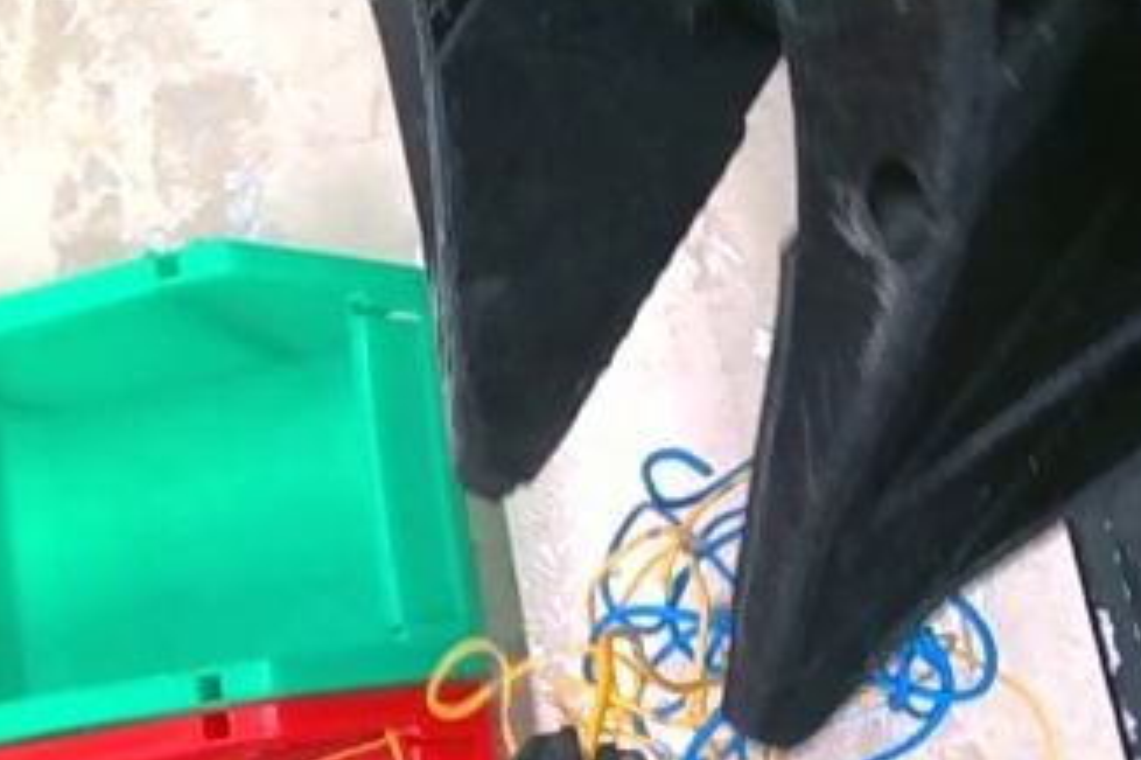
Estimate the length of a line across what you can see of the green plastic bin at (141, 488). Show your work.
Actual span ≈ 11.8 cm
Edge pixels: (74, 278), (142, 714)
Apparent span = sqrt((142 - 74)^2 + (714 - 278)^2) = 441 px
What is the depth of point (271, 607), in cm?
42.3
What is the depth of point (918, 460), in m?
0.144
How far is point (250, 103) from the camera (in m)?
0.445
